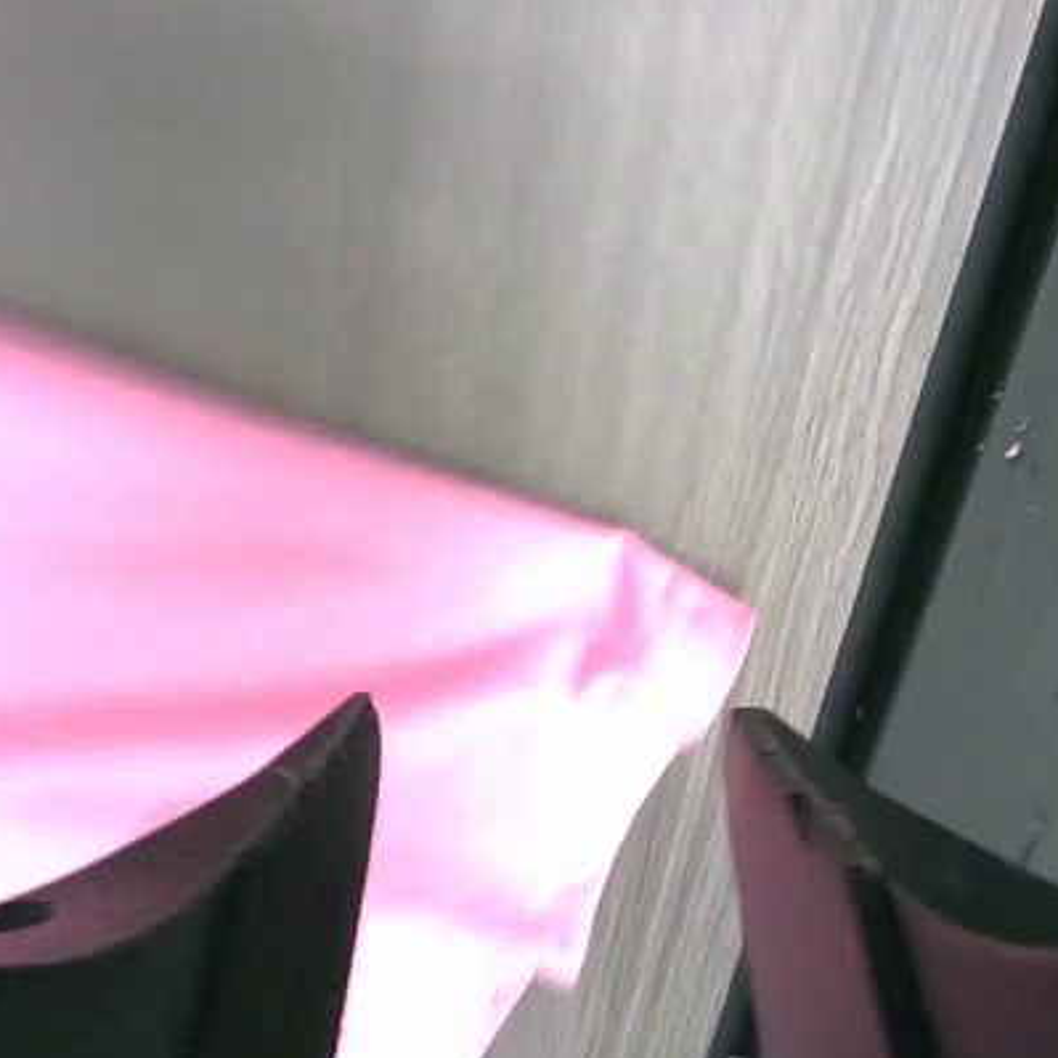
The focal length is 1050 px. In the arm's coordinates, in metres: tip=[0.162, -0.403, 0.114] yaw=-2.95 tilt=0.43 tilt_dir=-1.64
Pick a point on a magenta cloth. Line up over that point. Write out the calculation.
Magenta cloth: at (46, 587)
Going straight down, the gripper lands at: (511, 479)
Offset right in the image ≈ -0.105 m
Offset up in the image ≈ -0.019 m
Image right, in the arm's axes = (cos(yaw), sin(yaw)) = (cos(-2.95), sin(-2.95)) = (-0.982, -0.190)
Image up, in the arm's axes = (-sin(yaw), cos(yaw)) = (0.190, -0.982)
Move = offset right · image right + offset up · image up = -0.105 · (-0.982, -0.190) + (-0.019) · (0.190, -0.982) = (0.099, 0.039) m
Target = tip + move = (0.162, -0.403) + (0.099, 0.039) = (0.261, -0.364) m
Distance to move = √(0.099² + 0.039²) = 0.106 m
Lined up before moving (within 0.02 m)? 0.106 ≥ 0.02, so no
